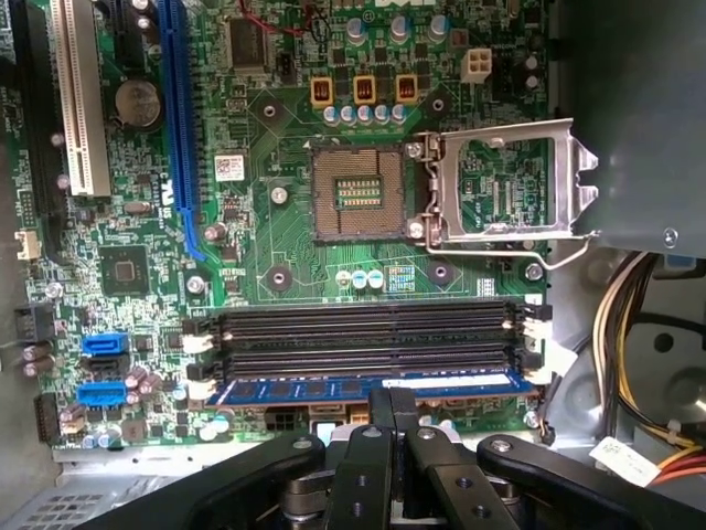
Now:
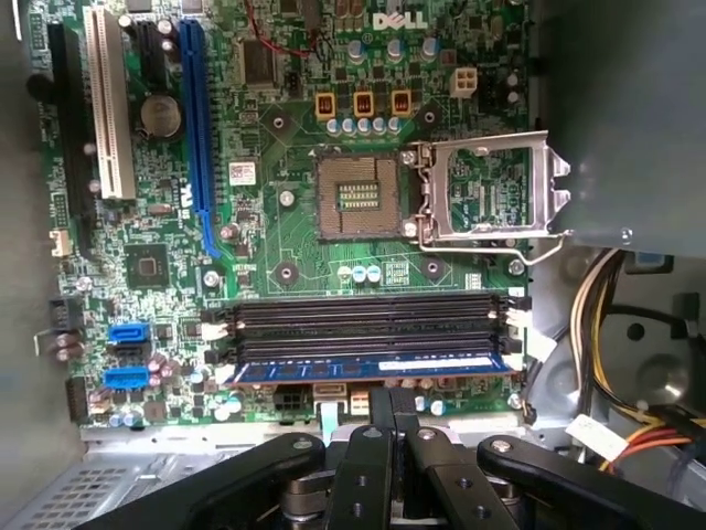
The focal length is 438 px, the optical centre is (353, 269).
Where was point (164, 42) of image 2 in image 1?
[141, 19]
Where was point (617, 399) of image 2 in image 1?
[644, 417]
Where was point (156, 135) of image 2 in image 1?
[132, 124]
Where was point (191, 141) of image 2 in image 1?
[171, 132]
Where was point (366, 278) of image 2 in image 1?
[367, 284]
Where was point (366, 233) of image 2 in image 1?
[367, 234]
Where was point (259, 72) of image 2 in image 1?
[248, 54]
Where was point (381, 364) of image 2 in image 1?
[384, 383]
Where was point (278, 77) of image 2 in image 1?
[269, 60]
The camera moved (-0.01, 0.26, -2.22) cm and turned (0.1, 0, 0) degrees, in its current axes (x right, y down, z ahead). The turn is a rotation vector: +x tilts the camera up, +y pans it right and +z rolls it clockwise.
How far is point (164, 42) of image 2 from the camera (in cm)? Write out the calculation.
Match in image 1: (141, 19)
Lens distortion: small
Corrected for the turn = (141, 19) rotated by (-0.1, 0, 0) degrees = (141, 20)
Shift in x = 141 - 164 = -23 px
Pixels from centre = 141 - 353 = -212 px
Depth = (focal length * move right - pixels from centre * move ahead) / shift = (438 * (-0.01) - (-212) * (-2.22)) / (-23) = (-4.38 - 470.64) / (-23) = -475.02 / (-23) = 20.7 cm
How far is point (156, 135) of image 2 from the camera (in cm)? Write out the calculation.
Match in image 1: (132, 124)
Lens distortion: small
Corrected for the turn = (132, 124) rotated by (-0.1, 0, 0) degrees = (132, 125)
Shift in x = 132 - 156 = -24 px
Pixels from centre = 132 - 353 = -221 px
Depth = (focal length * move right - pixels from centre * move ahead) / shift = (438 * (-0.01) - (-221) * (-2.22)) / (-24) = (-4.38 - 490.62) / (-24) = -495 / (-24) = 20.6 cm
